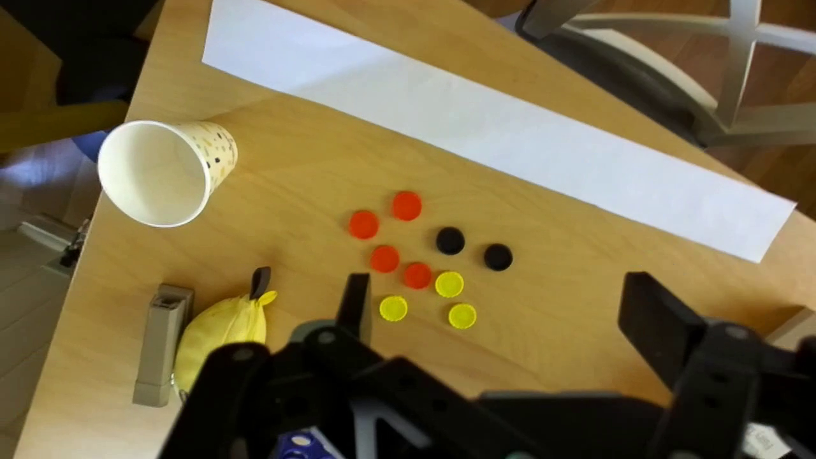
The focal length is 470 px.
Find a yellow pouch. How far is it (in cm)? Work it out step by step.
Pixel: (231, 322)
Endpoints: (173, 374), (276, 294)
Apparent span = √((276 - 173)² + (374 - 294)²) = 130 px
Real span ≈ 15.3 cm
Distance = focal length · real span / apparent span = 470 · 15.3 / 130 = 55.3 cm
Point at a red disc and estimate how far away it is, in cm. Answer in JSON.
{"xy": [406, 206], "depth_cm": 50.1}
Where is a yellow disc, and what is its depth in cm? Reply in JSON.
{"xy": [463, 311], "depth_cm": 54.7}
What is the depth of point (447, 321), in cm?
55.7
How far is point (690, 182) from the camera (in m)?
0.489
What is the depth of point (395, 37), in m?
0.447
